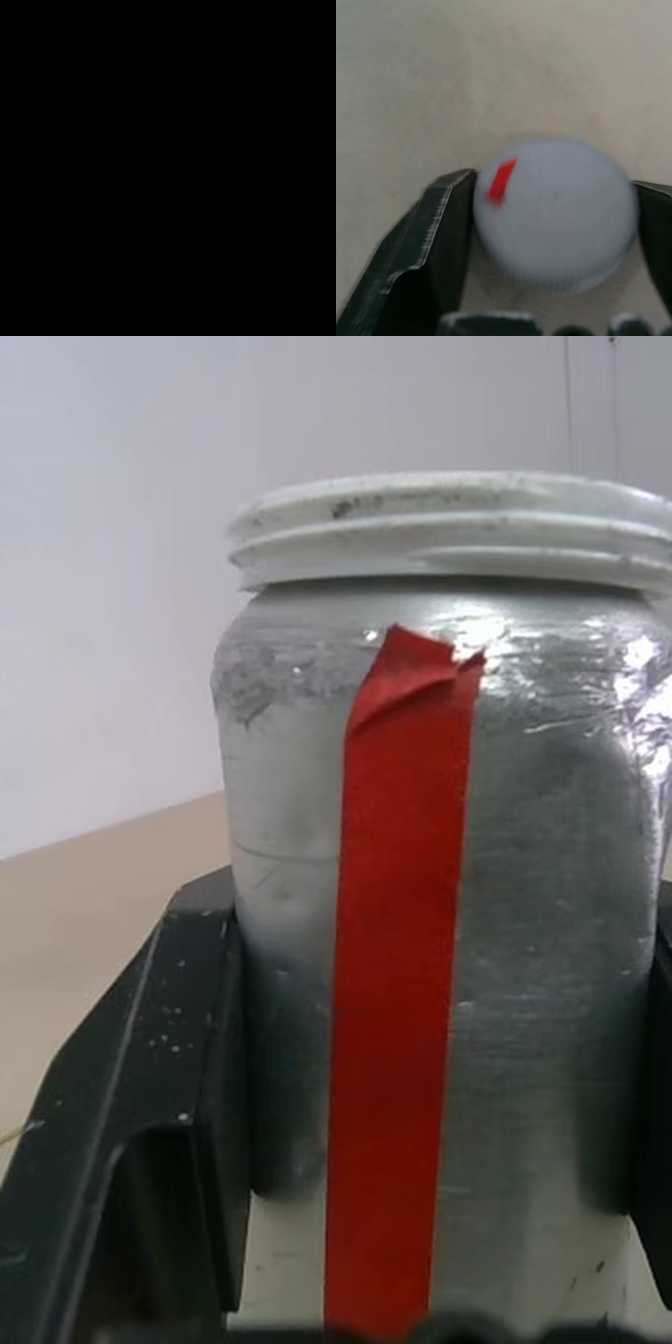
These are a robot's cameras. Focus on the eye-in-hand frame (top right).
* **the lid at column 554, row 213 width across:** 5 centimetres
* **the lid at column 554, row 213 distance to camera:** 8 centimetres
